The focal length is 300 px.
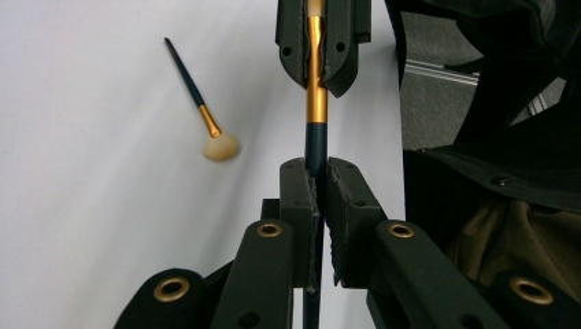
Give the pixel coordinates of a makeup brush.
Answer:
[315,117]

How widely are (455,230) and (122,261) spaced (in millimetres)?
289

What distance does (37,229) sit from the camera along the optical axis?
7.41 inches

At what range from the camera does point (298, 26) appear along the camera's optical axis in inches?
3.91

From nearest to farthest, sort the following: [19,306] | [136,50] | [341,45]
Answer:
[341,45], [19,306], [136,50]

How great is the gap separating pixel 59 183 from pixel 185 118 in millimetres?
99

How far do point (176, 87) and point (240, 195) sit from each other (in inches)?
4.94

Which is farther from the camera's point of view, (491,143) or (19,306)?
(491,143)

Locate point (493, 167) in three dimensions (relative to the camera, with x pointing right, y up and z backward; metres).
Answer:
(0.224, -0.004, -0.322)

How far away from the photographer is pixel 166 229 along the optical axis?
19.4cm

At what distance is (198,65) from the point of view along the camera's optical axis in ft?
0.93

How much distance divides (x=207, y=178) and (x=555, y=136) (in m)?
0.34

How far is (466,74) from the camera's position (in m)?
1.24

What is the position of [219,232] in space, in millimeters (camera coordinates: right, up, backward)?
(-46, -45, -196)

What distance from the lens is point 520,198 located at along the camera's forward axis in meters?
0.27

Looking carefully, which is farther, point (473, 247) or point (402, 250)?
point (473, 247)

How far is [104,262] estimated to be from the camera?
180 millimetres

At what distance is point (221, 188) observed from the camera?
21.3cm
